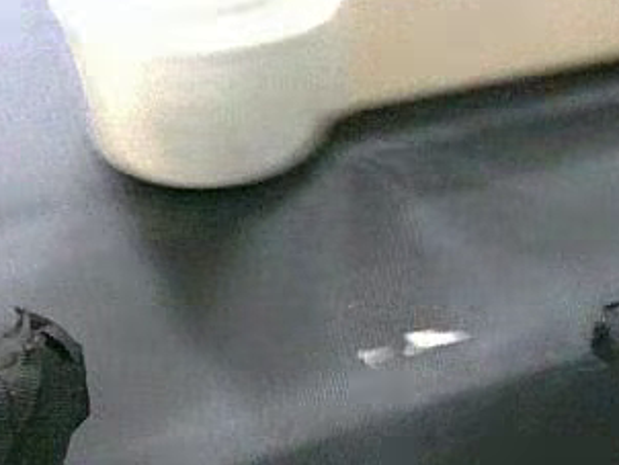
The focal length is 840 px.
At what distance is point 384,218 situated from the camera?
0.206m

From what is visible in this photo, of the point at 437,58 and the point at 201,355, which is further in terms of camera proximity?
the point at 437,58

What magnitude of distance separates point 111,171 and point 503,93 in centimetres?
11.3

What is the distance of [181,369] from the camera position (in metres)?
0.172

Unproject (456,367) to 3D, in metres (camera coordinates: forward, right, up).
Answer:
(0.171, 0.030, -0.028)

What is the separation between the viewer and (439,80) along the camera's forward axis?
0.775ft

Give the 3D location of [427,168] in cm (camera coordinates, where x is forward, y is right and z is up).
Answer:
(22.0, 3.1, 1.6)

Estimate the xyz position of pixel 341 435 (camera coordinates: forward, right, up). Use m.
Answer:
(0.158, 0.006, -0.039)

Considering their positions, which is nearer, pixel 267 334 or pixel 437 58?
pixel 267 334

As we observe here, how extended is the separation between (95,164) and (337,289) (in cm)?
8.0

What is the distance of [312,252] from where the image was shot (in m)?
0.197

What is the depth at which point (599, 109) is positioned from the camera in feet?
0.776

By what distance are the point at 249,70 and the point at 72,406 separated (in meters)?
0.119

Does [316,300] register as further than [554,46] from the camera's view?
No

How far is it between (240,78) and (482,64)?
0.074m

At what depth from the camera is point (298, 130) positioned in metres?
0.217

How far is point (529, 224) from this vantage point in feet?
0.666

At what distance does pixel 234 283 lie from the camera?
190 millimetres

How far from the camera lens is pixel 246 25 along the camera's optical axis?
19.6cm

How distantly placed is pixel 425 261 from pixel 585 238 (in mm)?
39

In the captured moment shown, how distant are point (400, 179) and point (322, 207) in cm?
2.3
